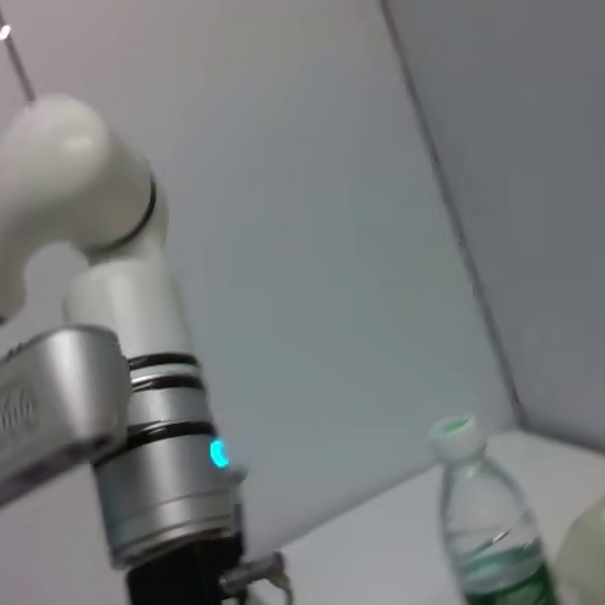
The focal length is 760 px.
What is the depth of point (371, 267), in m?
0.893
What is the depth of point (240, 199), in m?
0.844
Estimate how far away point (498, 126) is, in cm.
75.9
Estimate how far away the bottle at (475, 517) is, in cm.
46.3
